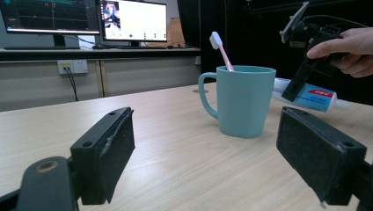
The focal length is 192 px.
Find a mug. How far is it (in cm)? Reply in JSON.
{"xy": [241, 100], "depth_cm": 26.8}
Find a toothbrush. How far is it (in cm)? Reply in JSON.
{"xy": [219, 46], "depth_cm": 33.1}
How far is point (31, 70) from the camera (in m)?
1.124
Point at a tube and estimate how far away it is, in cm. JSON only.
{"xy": [313, 98], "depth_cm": 32.9}
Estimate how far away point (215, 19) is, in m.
1.304
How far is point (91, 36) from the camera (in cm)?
170.4
